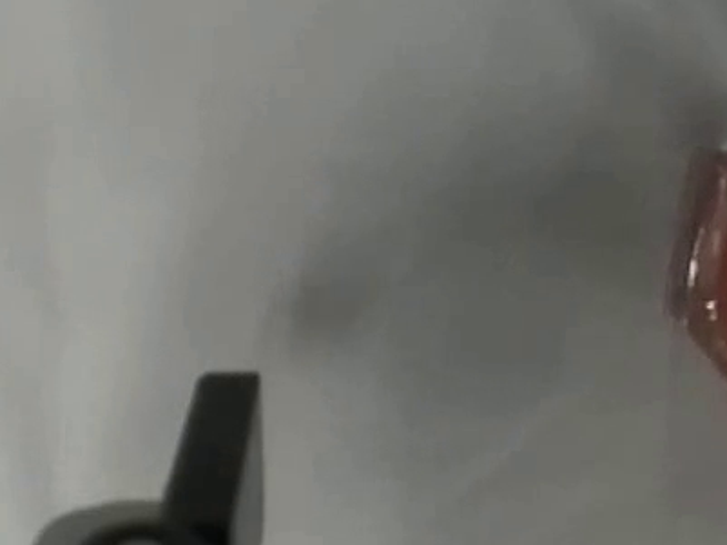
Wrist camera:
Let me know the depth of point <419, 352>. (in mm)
roughly 198 mm
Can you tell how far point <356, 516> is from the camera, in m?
roughly 0.205 m
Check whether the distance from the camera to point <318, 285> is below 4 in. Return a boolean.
false
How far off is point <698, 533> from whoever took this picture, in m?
roughly 0.206 m
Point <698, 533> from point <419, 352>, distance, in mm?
roughly 52 mm
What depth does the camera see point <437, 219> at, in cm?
roughly 19.3 cm
